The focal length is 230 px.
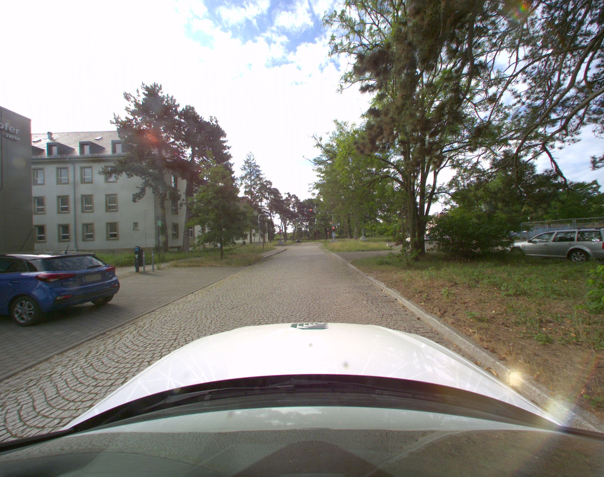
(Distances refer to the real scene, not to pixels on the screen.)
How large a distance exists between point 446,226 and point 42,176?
44.8 meters

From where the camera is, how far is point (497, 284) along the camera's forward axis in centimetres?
492

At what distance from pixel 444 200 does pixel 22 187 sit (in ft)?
88.6

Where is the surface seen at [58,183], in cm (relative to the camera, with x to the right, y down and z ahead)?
(-3032, -646, 2762)

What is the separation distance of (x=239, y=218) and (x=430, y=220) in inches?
499

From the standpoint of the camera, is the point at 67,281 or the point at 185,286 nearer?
the point at 67,281

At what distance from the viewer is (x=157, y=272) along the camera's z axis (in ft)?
40.5

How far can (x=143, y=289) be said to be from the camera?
7.90 m

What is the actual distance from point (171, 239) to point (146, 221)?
4096 mm

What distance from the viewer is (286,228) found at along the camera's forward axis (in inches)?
2681

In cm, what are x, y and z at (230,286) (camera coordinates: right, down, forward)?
(-265, 169, 789)

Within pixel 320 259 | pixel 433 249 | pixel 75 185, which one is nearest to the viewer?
pixel 433 249

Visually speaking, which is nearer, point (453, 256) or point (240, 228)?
point (453, 256)

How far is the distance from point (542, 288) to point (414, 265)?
570 centimetres

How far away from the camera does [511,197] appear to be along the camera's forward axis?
28.2ft

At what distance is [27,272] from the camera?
4799 mm

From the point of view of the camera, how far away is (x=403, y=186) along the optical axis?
1184cm

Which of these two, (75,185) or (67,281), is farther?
(75,185)

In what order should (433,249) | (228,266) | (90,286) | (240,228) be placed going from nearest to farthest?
1. (90,286)
2. (433,249)
3. (228,266)
4. (240,228)

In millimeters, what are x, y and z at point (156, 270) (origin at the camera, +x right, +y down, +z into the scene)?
(-8588, 1882, 12924)

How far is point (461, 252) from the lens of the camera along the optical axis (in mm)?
10881

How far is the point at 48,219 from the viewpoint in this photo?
27596mm

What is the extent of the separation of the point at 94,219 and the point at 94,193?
3.10 metres
